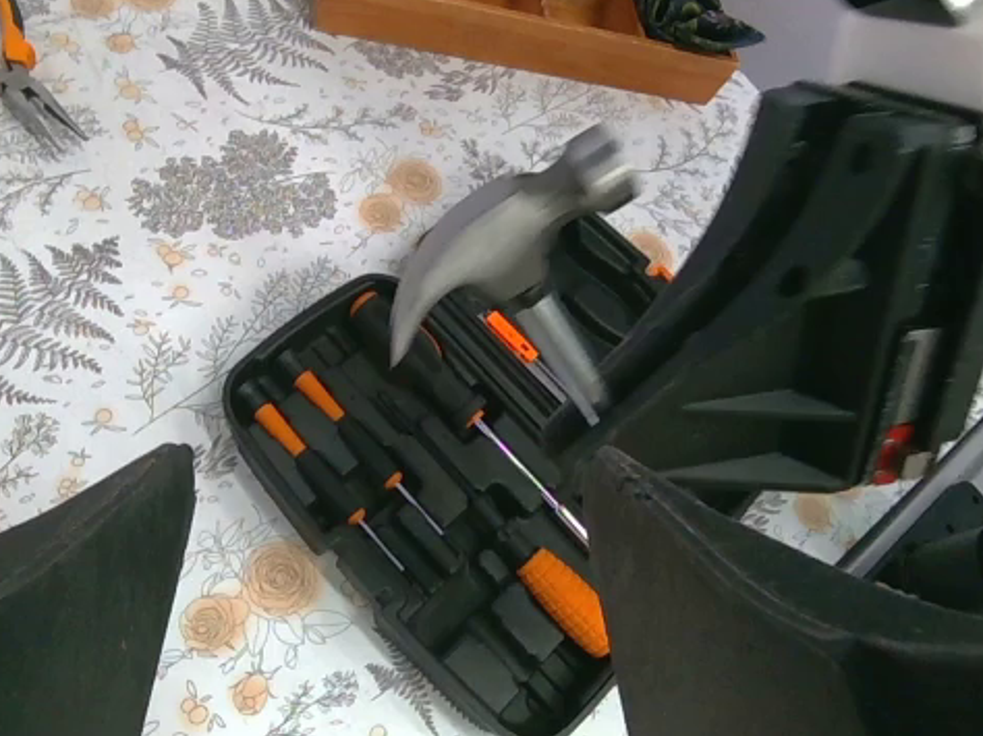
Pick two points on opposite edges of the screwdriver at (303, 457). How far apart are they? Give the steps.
Real size ≈ 12.7 cm
Endpoints: (241, 386), (402, 571)
Size in the image = √((402 − 241)² + (571 − 386)²) = 245 px
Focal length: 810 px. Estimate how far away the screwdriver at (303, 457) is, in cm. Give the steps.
Distance from the camera = focal length × real size / size in the image = 810 × 12.7 / 245 = 42.0 cm
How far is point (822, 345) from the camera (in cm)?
21.3
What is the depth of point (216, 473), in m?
0.43
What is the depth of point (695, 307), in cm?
22.3
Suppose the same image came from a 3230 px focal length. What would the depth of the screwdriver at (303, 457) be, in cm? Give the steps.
Distance from the camera = focal length × real size / size in the image = 3230 × 12.7 / 245 = 167.4 cm
